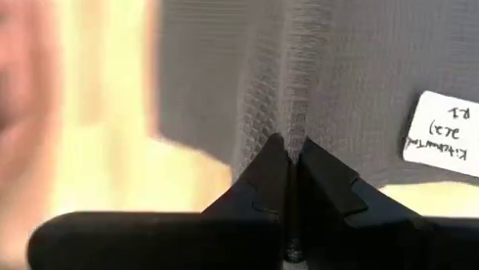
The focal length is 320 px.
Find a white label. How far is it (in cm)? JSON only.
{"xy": [452, 135], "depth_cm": 18.0}
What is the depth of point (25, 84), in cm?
25.6
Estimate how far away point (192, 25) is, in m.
0.212
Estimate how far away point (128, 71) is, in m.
0.229
